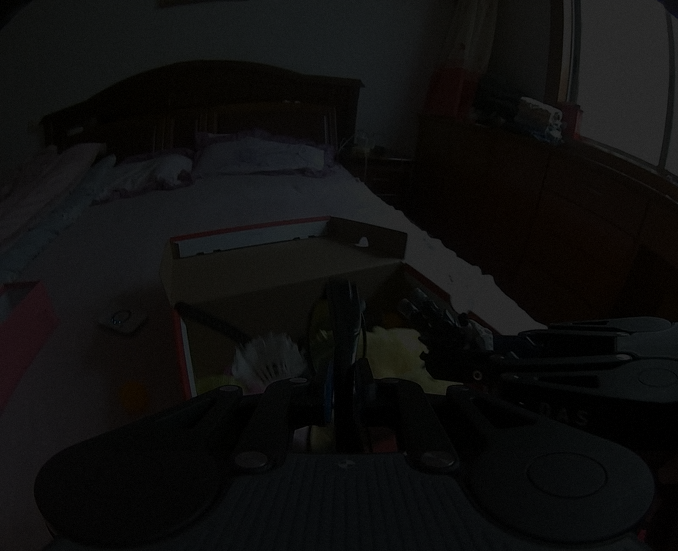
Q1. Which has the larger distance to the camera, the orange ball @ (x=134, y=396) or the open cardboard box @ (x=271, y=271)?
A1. open cardboard box

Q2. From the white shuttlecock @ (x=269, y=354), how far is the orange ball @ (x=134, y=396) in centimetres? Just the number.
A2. 20.6

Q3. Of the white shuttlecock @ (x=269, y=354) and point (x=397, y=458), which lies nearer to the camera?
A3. point (x=397, y=458)

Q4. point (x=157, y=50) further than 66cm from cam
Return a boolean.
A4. True

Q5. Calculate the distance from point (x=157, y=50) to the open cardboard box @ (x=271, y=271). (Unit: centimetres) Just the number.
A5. 189.7

